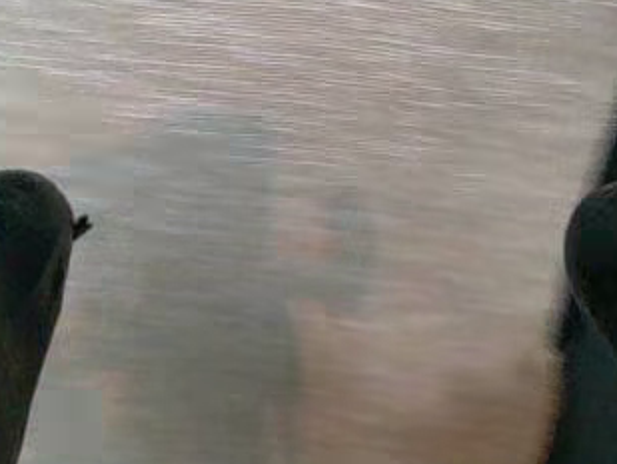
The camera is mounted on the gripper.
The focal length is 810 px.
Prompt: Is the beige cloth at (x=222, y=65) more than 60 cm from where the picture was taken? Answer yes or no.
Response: no

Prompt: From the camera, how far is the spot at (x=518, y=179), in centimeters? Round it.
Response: about 28 cm

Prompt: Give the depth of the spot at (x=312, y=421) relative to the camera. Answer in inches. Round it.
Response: about 14 in

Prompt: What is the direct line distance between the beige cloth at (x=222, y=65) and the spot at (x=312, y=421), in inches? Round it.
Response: about 6 in

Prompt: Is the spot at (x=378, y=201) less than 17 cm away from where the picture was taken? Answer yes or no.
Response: no

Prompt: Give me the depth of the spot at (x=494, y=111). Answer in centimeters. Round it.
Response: about 27 cm

